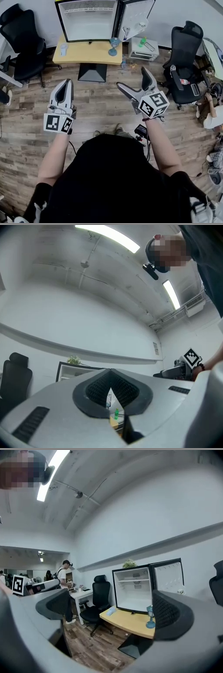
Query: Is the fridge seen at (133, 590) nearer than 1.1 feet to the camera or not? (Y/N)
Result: N
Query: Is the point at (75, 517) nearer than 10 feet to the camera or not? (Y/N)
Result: Y
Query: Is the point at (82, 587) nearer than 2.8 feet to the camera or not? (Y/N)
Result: N
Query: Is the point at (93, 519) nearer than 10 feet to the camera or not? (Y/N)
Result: Y
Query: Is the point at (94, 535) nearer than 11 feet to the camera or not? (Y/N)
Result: Y
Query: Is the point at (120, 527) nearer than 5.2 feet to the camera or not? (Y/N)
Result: Y
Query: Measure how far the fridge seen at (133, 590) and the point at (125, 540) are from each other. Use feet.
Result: That's roughly 2.6 feet.
